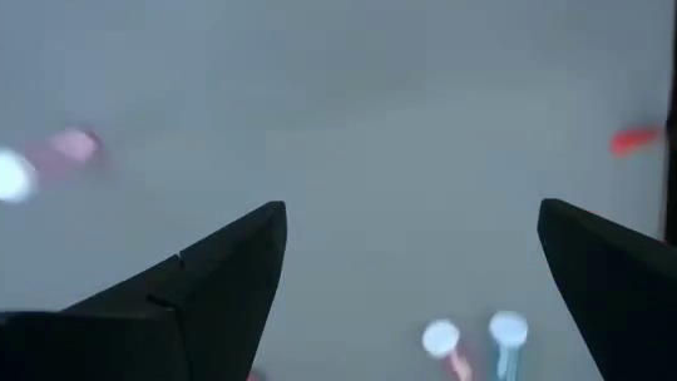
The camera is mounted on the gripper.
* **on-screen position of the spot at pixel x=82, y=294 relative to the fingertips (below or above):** Below.
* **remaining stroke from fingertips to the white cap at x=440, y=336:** 5.7 in.
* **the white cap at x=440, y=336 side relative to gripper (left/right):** Right.
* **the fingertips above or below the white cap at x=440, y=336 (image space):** Above.
